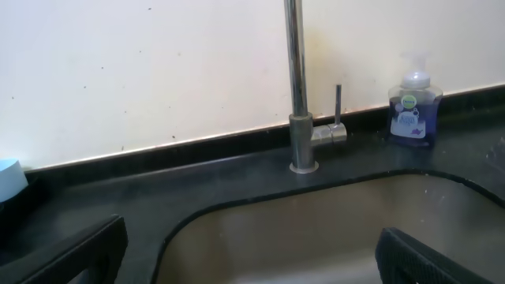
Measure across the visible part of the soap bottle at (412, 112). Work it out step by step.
True size ≈ 14.6 cm
Opposite edges: (407, 145), (422, 54)
Apparent size = sqrt((422 - 407)^2 + (145 - 54)^2) = 92 px
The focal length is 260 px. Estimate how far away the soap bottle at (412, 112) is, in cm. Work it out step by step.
Depth = focal length * true size / apparent size = 260 * 14.6 / 92 = 41.3 cm
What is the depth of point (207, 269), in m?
0.360
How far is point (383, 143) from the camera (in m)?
0.440
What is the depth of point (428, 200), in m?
0.372
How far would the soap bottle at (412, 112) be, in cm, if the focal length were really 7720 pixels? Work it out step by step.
Depth = focal length * true size / apparent size = 7720 * 14.6 / 92 = 1225.1 cm
